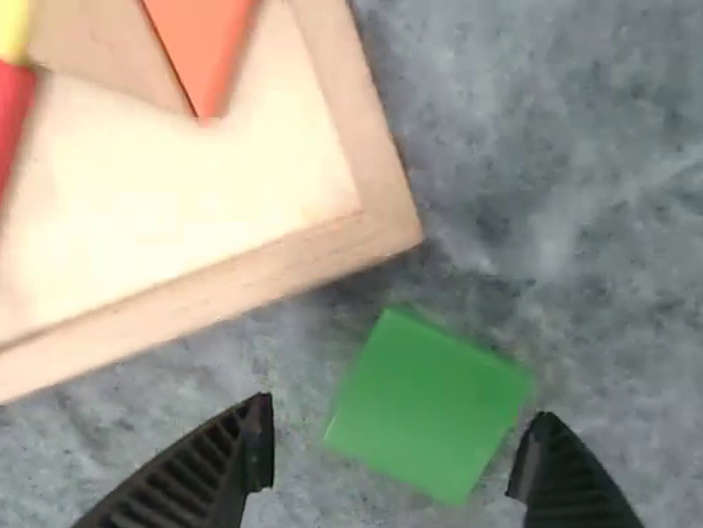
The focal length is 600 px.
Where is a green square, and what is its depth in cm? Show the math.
Pixel: (426, 406)
Endpoints: (349, 369), (499, 443)
Size in the image = √((499 - 349)² + (443 - 369)²) = 167 px
Actual size ≈ 3.7 cm
Depth = focal length · actual size / size in the image = 600 · 3.7 / 167 = 13.3 cm
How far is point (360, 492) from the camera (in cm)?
14.8
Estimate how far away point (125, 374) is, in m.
0.140
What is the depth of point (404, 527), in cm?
15.0
